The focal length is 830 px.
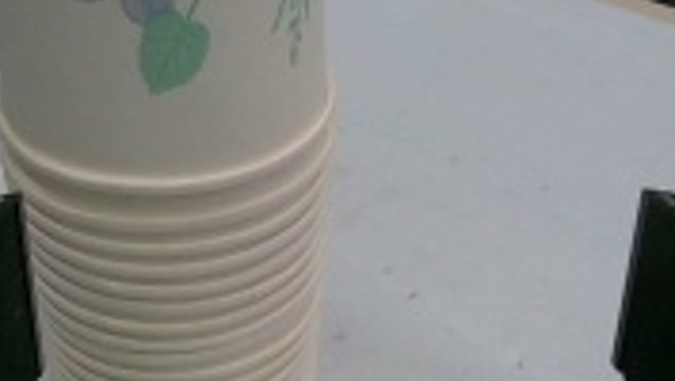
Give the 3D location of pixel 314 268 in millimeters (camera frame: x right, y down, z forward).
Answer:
(-6, 18, 190)

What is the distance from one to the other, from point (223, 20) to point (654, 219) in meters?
0.073

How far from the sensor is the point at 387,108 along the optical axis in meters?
0.381

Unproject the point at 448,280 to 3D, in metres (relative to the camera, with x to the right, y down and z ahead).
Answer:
(0.037, 0.031, 0.287)

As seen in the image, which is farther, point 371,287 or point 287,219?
point 371,287

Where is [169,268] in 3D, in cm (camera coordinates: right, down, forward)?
(-3.3, 1.5, 15.9)

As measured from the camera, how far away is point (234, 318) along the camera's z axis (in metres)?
0.172

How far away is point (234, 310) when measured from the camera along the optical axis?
0.560ft

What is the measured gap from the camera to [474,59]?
0.429 m

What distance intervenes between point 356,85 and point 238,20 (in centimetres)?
26.0

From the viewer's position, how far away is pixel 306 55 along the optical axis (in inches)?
6.20

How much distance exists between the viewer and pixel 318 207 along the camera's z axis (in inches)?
7.14

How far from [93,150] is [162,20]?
0.090ft

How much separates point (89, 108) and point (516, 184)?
0.743 ft

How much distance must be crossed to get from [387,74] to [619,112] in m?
0.107

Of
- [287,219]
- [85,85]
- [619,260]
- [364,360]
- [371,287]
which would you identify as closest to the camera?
[85,85]

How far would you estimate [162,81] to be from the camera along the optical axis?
140 millimetres

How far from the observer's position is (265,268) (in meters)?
0.170

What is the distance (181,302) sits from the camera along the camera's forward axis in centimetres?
16.4

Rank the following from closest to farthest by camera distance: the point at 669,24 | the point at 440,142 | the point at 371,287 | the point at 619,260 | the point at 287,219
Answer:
the point at 287,219 → the point at 371,287 → the point at 619,260 → the point at 440,142 → the point at 669,24

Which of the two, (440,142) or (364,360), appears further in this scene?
(440,142)

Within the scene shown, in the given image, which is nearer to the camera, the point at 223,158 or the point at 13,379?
the point at 13,379

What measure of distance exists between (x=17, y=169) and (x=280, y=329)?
67 millimetres
